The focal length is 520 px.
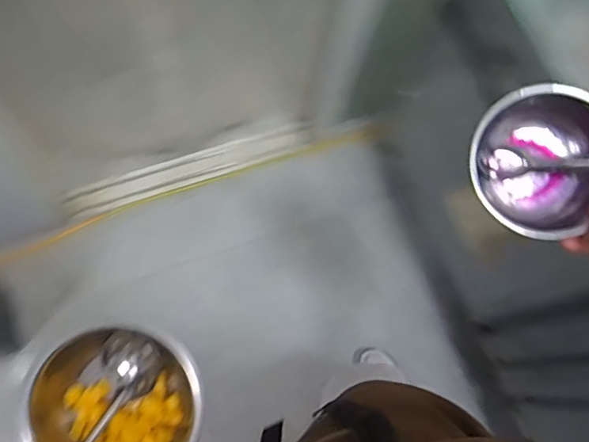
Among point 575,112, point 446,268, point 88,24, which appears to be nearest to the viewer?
point 575,112

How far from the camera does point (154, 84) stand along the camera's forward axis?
118.5 centimetres

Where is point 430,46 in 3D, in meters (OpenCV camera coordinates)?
(0.252, -0.326, 1.007)

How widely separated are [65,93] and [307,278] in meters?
0.758

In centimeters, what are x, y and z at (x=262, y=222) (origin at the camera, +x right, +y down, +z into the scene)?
(-8.7, 0.4, 139.1)

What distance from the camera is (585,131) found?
59.3 centimetres

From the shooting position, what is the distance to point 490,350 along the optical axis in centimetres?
126.4

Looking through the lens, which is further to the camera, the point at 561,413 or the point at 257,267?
the point at 257,267

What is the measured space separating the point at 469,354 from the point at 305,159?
0.650 metres

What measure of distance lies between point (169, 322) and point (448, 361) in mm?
743

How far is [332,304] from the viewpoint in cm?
140.6

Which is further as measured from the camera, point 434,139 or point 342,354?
point 342,354

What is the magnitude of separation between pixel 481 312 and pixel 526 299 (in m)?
0.176

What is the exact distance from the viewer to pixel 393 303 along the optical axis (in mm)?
1433

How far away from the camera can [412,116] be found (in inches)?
45.55

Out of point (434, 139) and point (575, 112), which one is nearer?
point (575, 112)

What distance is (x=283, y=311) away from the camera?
1352mm

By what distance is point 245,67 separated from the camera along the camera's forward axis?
1.204m

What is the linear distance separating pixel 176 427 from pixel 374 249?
1002 millimetres

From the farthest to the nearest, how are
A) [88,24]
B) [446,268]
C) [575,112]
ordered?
[446,268] > [88,24] > [575,112]

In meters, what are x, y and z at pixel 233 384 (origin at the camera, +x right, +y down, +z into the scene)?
(-0.158, 0.419, 1.321)

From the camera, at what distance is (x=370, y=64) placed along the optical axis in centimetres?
115.8

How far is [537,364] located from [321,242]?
58.0cm
